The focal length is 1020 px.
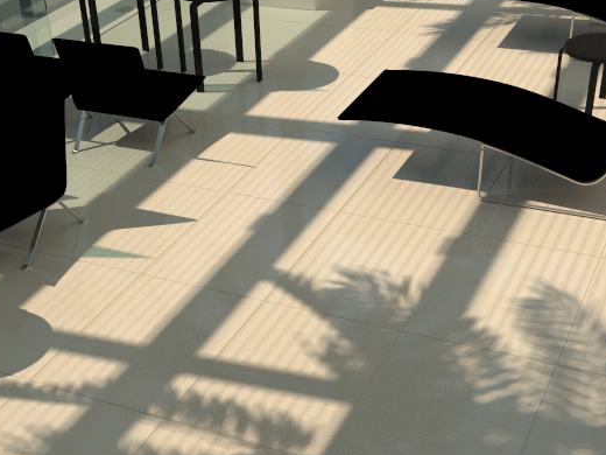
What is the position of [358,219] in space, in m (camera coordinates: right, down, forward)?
(0.35, -0.04, 6.58)

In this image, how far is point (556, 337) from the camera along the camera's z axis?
5.40 m

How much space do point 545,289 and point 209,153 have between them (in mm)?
2834

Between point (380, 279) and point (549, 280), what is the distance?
0.95m

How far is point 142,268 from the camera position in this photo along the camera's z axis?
6133 mm

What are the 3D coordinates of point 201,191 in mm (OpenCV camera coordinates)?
(-701, -238, 7004)

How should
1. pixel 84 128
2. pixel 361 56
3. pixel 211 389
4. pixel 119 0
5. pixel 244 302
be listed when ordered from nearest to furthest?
pixel 211 389 < pixel 244 302 < pixel 84 128 < pixel 361 56 < pixel 119 0

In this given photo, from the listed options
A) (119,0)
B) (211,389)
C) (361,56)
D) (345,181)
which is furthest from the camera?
(119,0)

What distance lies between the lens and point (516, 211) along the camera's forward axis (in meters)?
6.61

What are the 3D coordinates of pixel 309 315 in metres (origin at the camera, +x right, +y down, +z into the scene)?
(0.03, 0.49, 5.64)

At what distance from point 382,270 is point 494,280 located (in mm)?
642

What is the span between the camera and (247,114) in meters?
8.14

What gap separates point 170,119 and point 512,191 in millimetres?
2794

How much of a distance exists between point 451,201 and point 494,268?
87 cm

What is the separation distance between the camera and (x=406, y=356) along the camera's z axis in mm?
5283

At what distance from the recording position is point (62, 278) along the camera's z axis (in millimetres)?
6063

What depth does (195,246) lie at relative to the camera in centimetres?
635

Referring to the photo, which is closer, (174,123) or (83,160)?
(83,160)

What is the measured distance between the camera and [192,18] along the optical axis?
8.30 m

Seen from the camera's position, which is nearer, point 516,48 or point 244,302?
point 244,302

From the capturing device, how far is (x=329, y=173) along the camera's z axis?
719cm

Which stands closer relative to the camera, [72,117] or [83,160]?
[83,160]

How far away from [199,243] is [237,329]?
3.30ft
